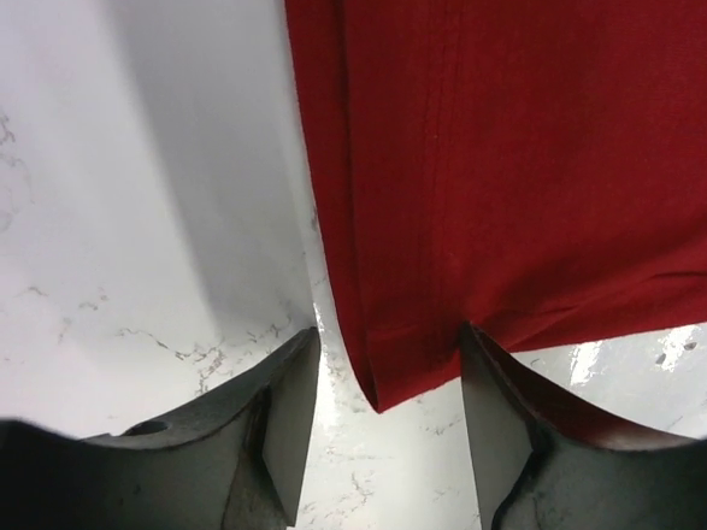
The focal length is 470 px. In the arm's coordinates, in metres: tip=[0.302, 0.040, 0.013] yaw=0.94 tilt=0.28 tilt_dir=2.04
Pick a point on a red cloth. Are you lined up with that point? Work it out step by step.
Red cloth: at (538, 158)
Spot straight below the gripper: (387, 336)
Gap right in the picture ≈ 0.041 m
Gap up in the picture ≈ 0.056 m
Picture right, in the arm's axes = (cos(yaw), sin(yaw)) = (cos(0.94), sin(0.94)) = (0.590, 0.808)
Picture up, in the arm's axes = (-sin(yaw), cos(yaw)) = (-0.808, 0.590)
Move = gap right * picture right + gap up * picture up = 0.041 * (0.590, 0.808) + 0.056 * (-0.808, 0.590) = (-0.021, 0.066) m
New position = tip + move = (0.302, 0.040) + (-0.021, 0.066) = (0.281, 0.106) m
Length of the move = sqrt((-0.021)^2 + 0.066^2) = 0.069 m
Lined up (within 0.02 m)? 0.069 >= 0.02, so no
